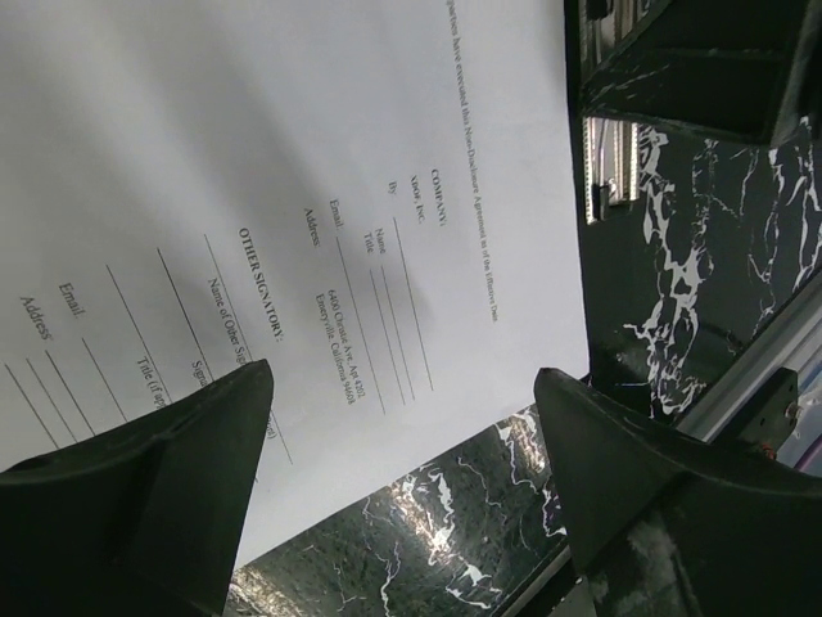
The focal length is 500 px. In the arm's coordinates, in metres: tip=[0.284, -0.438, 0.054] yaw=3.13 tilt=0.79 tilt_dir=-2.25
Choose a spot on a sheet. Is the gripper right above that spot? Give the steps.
Sheet: pixel (321, 193)
Going straight down, the gripper lands at: (352, 342)
Error right in the picture ≈ -0.011 m
Error up in the picture ≈ 0.052 m
Picture right, in the arm's axes = (cos(yaw), sin(yaw)) = (cos(3.13), sin(3.13)) = (-1.000, 0.012)
Picture up, in the arm's axes = (-sin(yaw), cos(yaw)) = (-0.012, -1.000)
Move = error right * picture right + error up * picture up = -0.011 * (-1.000, 0.012) + 0.052 * (-0.012, -1.000) = (0.010, -0.052) m
New position = tip + move = (0.284, -0.438) + (0.010, -0.052) = (0.294, -0.490) m
Distance to move = sqrt(0.010^2 + (-0.052)^2) = 0.053 m
Lined up (within 0.02 m)? 0.053 >= 0.02, so no
